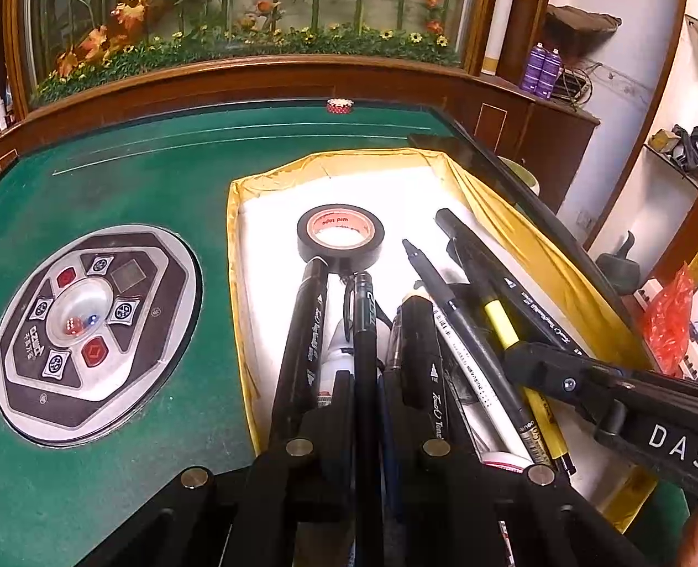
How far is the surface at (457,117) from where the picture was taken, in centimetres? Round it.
~117 centimetres
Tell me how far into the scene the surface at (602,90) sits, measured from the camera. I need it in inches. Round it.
~39 inches
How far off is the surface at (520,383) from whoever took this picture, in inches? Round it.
~5 inches
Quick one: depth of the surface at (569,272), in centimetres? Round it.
~18 centimetres
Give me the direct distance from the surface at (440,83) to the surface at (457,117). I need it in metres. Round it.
~0.17 metres
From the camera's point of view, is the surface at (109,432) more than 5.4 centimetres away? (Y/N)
Y
